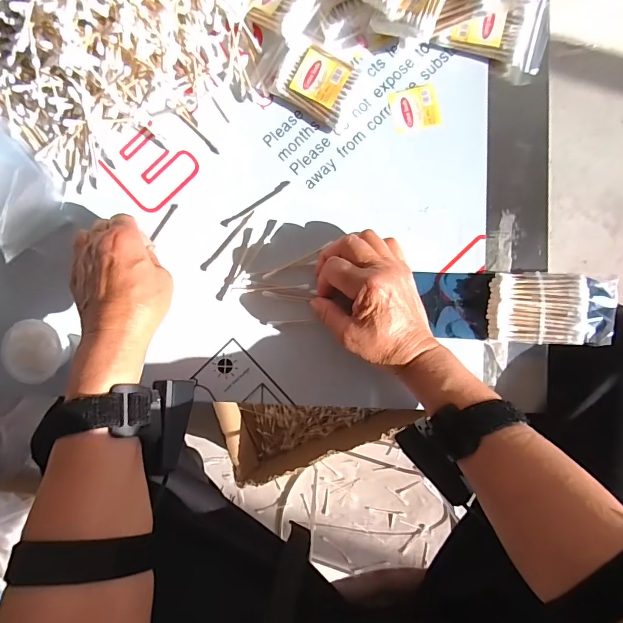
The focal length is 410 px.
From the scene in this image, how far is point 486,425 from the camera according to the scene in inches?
11.29

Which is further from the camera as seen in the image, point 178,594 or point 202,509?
point 202,509

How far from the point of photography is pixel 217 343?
387 millimetres

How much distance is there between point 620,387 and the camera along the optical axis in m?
0.343

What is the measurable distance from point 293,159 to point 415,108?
0.123m

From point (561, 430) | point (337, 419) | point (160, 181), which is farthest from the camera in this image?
point (337, 419)

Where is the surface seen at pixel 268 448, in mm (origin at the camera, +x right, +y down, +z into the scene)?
(-84, 268, 808)

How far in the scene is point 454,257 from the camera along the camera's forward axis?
0.381 m

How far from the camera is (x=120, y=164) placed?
394 millimetres

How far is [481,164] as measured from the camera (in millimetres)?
383

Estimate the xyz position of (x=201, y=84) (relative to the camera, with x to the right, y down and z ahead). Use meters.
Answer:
(-0.101, -0.210, 0.382)

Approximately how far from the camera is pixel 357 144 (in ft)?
1.274

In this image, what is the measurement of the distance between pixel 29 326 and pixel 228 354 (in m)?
0.174

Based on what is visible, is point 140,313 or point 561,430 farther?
point 561,430

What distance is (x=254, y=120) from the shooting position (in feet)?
1.284

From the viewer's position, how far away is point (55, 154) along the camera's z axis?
0.393 metres

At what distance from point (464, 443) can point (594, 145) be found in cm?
84.8

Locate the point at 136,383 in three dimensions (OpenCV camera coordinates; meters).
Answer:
(-0.125, 0.052, 0.296)

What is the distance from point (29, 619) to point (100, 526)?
4.9cm

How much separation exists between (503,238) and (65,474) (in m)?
0.389

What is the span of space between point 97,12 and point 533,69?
376 mm

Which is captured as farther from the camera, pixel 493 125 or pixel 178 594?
pixel 493 125

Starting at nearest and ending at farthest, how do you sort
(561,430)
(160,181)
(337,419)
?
1. (561,430)
2. (160,181)
3. (337,419)
